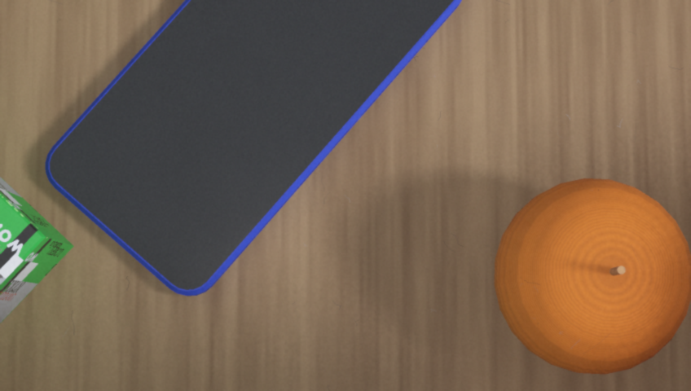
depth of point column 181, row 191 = 17 inches
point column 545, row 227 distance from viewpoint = 15 inches
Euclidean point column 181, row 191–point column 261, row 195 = 1 inch
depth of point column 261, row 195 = 17 inches
